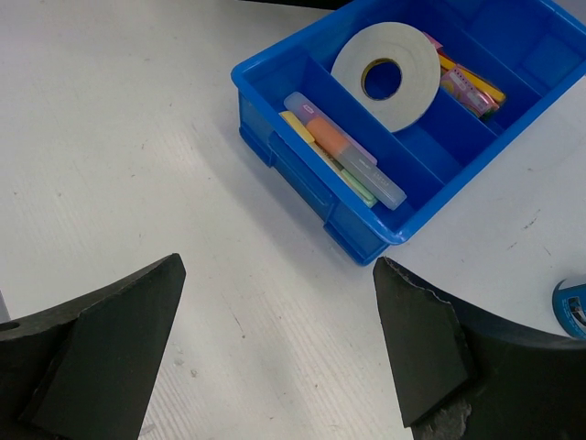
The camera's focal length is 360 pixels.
To grab the white tape roll, should the operator jog the gripper to the right or left, as seen in the camera image?
a: right
b: left
-> a: right
Should someone behind the camera, looking the same way, grab the blue tray at x=524, y=45 with their right or left hand if they want to reach across their body?
a: right
b: left
-> b: left
After a horizontal flip of this frame, like a selfie preview, where would the white tape roll appear: left or right?
a: right
b: left
-> b: left
